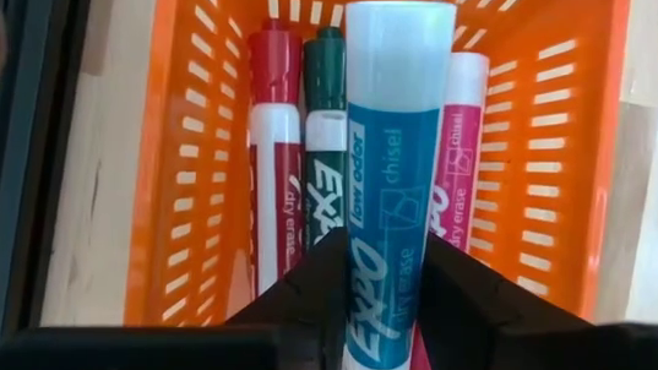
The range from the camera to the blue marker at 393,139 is 3 inches.
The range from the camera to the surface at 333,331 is 3 inches.
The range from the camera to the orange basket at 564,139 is 4 inches.
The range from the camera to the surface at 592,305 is 4 inches.
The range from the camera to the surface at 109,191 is 6 inches.
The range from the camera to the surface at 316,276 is 3 inches.
